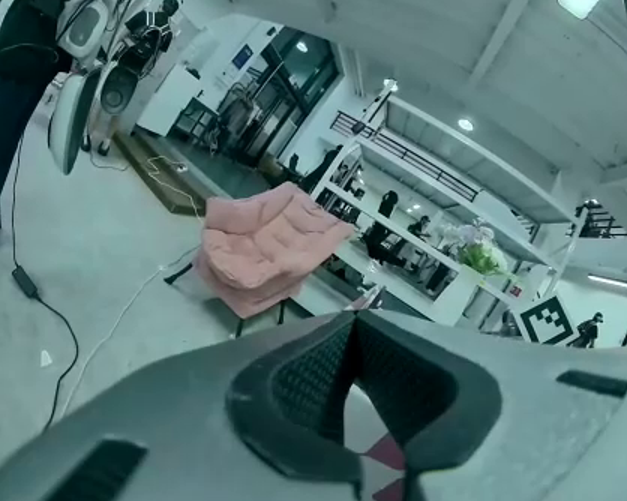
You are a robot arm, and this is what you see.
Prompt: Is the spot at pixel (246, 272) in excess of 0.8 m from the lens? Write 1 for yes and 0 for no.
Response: 1

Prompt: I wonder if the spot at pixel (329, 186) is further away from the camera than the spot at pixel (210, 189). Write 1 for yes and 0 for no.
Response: 0

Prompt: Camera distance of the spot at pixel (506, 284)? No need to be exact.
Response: 1.8 m.

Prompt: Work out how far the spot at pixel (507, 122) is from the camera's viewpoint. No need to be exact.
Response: 1.6 m.

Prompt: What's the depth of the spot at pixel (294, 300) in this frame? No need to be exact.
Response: 1.8 m.

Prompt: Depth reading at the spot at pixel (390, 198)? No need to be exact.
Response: 2.7 m.

